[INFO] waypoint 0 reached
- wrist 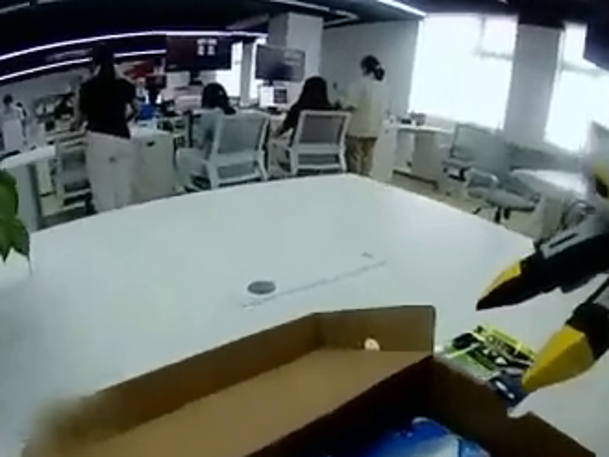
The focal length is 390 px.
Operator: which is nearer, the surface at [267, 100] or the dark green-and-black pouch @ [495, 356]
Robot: The dark green-and-black pouch @ [495, 356]
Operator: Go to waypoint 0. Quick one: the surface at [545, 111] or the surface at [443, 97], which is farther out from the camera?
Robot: The surface at [443, 97]
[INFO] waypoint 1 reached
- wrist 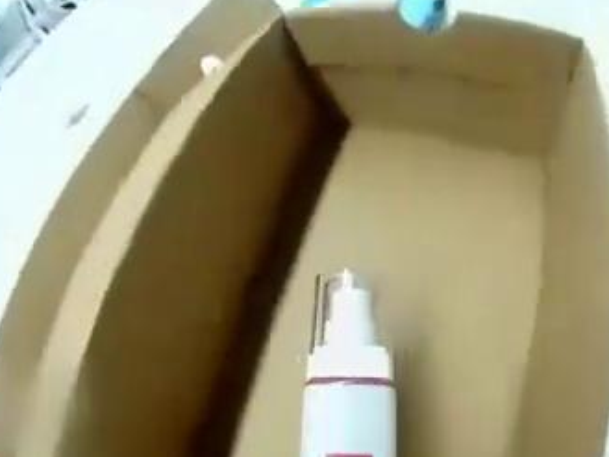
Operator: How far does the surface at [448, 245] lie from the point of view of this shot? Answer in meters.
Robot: 0.19 m
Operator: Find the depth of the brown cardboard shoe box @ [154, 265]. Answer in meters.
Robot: 0.14 m
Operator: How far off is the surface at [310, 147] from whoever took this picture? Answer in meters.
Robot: 0.24 m
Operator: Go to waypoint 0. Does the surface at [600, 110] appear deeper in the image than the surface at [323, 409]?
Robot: Yes
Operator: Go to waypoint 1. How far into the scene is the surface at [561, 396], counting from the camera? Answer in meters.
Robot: 0.10 m
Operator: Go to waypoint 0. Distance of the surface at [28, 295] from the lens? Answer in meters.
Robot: 0.52 m
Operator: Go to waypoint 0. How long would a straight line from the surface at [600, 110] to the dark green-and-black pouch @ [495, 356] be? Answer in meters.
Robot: 4.44 m
